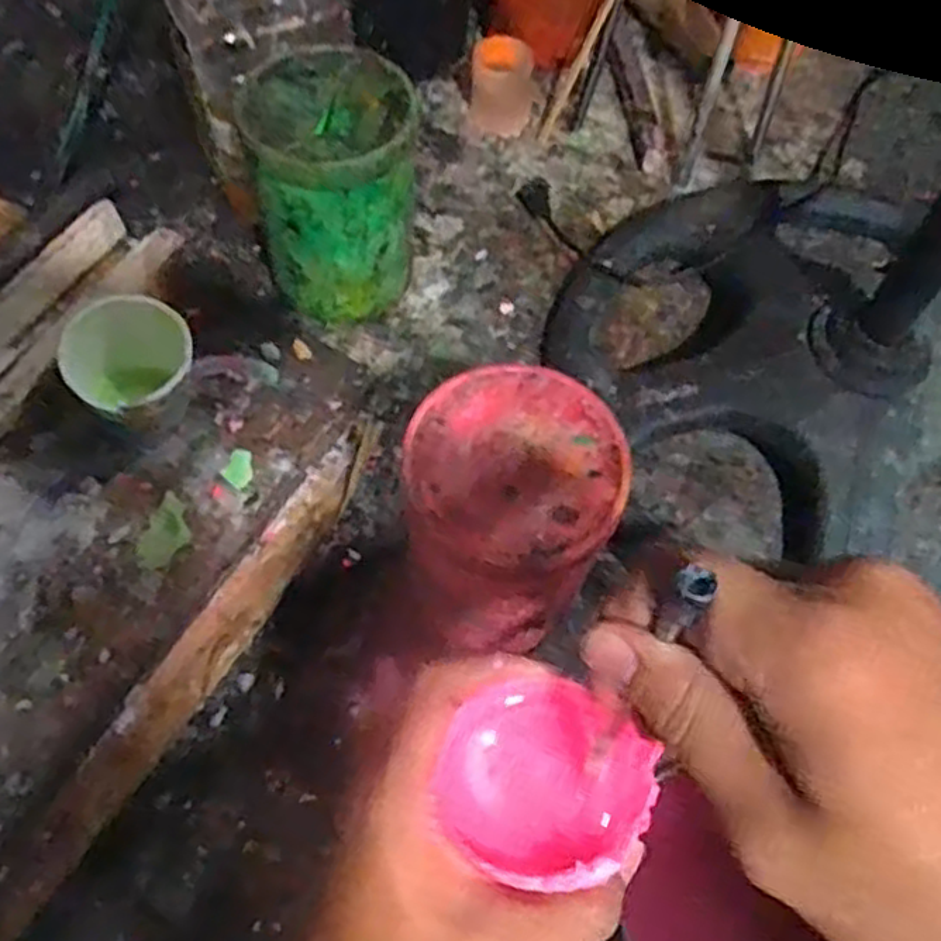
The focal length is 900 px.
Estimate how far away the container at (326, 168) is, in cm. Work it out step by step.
Edge pixels: (326, 44), (326, 324)
Physical size ≈ 23.5 cm
Size in the image = 324 - 44 = 280 px
Distance from the camera = focal length · physical size / size in the image = 900 · 23.5 / 280 = 75.5 cm
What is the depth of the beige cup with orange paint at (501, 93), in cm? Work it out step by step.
Edge pixels: (505, 35), (498, 137)
Physical size ≈ 10.5 cm
Size in the image = √((505 - 498)² + (137 - 35)²) = 102 px
Distance from the camera = focal length · physical size / size in the image = 900 · 10.5 / 102 = 92.6 cm
